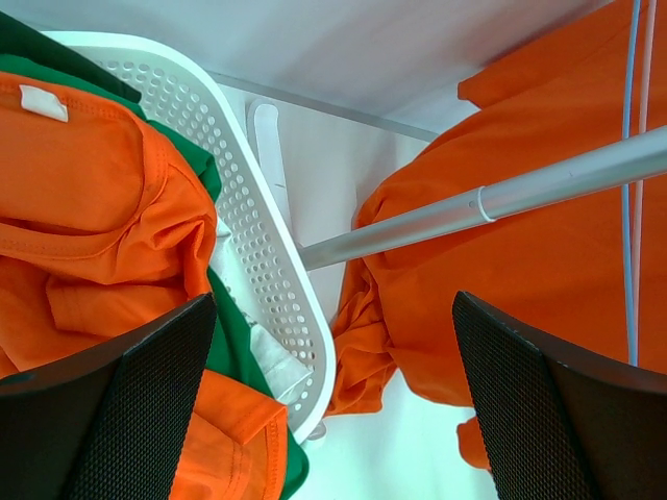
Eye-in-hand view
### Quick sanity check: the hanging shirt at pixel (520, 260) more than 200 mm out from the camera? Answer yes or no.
yes

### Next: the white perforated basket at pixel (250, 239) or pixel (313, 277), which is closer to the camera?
the white perforated basket at pixel (250, 239)

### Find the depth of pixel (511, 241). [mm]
roughly 350 mm

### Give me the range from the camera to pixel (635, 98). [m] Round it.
roughly 0.29 m

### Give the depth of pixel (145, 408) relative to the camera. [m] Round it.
roughly 0.10 m

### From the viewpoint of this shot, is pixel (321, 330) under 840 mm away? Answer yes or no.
yes

